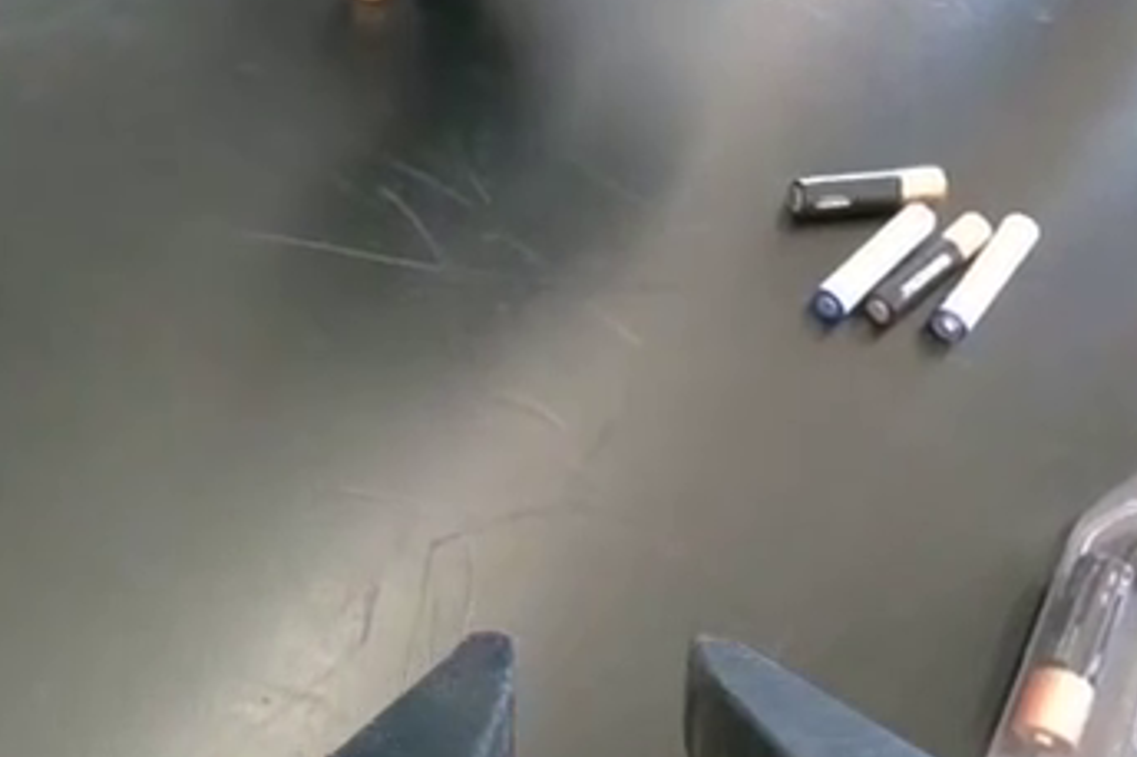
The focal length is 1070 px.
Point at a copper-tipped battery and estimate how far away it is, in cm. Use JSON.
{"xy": [827, 196], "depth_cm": 29.6}
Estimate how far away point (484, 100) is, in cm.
30.6
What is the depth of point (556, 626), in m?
0.255
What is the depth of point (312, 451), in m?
0.265
